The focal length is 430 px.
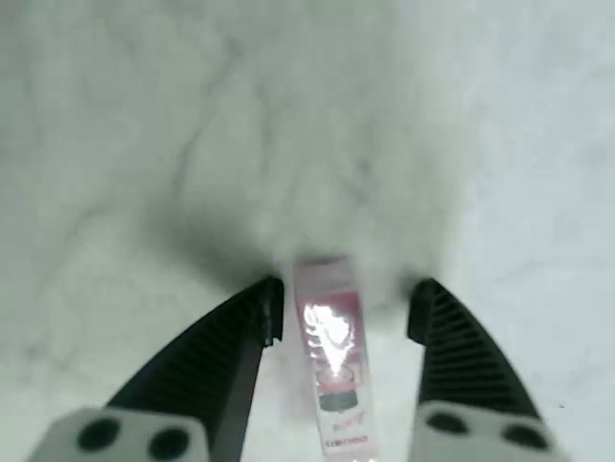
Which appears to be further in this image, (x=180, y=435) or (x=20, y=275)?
(x=20, y=275)

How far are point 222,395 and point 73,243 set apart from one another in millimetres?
73

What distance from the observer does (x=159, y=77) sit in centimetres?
11.2

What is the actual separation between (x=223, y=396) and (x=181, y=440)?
15mm

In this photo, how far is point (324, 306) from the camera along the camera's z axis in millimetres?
131

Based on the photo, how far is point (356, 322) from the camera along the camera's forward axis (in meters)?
0.13

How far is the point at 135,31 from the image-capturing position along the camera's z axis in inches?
4.24

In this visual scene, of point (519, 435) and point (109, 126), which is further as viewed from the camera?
point (109, 126)

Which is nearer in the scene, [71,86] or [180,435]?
[180,435]

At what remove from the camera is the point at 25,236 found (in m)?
0.13

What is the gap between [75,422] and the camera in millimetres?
76

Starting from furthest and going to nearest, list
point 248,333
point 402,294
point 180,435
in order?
point 402,294, point 248,333, point 180,435

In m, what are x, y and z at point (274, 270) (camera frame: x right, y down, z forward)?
(-0.013, 0.013, 0.137)

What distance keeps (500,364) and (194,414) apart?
0.06 meters

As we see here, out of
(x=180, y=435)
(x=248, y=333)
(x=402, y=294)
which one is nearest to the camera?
(x=180, y=435)

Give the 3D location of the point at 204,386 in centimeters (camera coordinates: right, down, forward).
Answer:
(-2.3, 3.2, 9.0)

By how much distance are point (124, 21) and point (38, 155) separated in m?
0.04

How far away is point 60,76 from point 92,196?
0.107 feet

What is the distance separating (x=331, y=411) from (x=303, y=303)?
0.04 m

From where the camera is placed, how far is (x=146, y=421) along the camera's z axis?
0.252 feet

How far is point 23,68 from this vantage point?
0.11 metres

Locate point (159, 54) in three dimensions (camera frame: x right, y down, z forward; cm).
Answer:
(-4.0, -4.5, 11.0)

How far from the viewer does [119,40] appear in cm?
10.9
